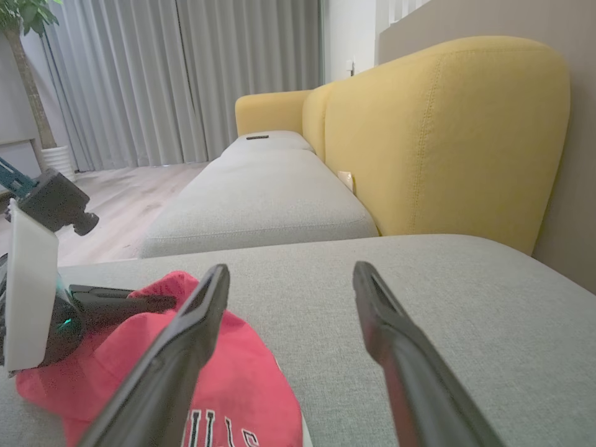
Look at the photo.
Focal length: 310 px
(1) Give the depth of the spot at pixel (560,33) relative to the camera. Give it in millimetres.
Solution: The spot at pixel (560,33) sits about 618 mm away.
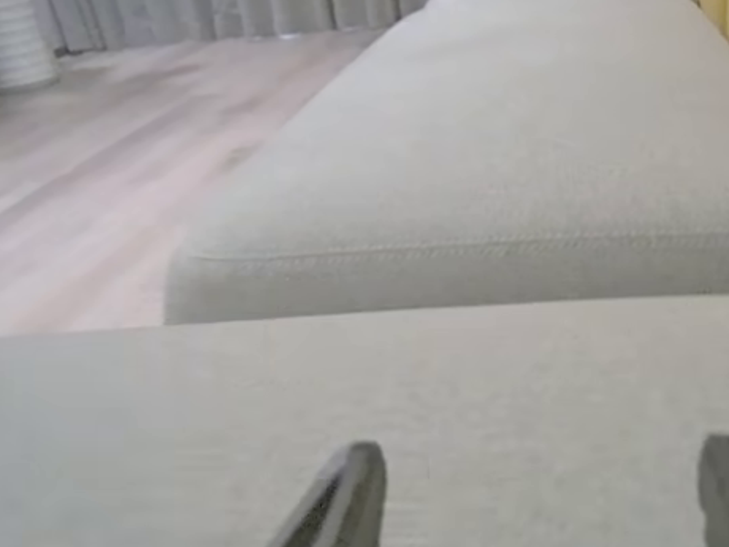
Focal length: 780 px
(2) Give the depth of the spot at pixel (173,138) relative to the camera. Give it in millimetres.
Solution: The spot at pixel (173,138) sits about 2468 mm away.
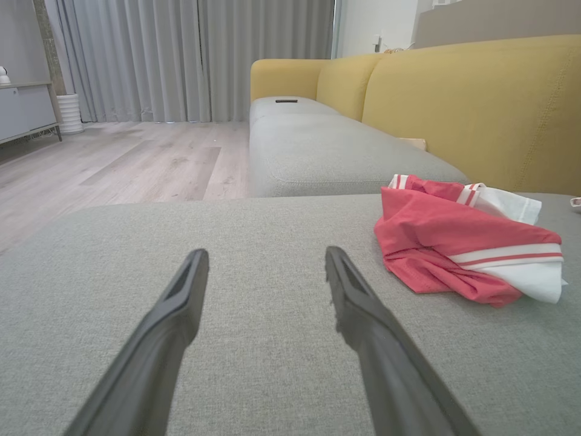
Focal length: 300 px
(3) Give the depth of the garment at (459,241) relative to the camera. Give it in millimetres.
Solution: The garment at (459,241) sits about 292 mm away.
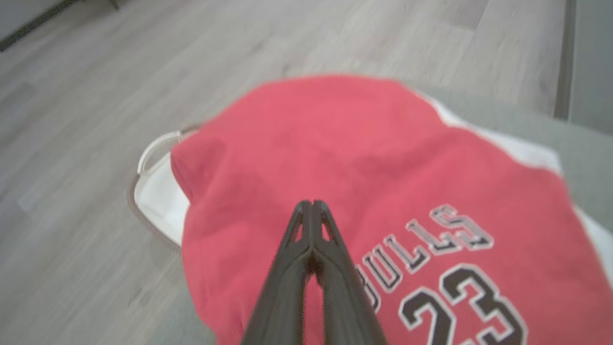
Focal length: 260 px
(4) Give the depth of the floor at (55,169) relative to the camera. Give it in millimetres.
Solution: The floor at (55,169) sits about 780 mm away.
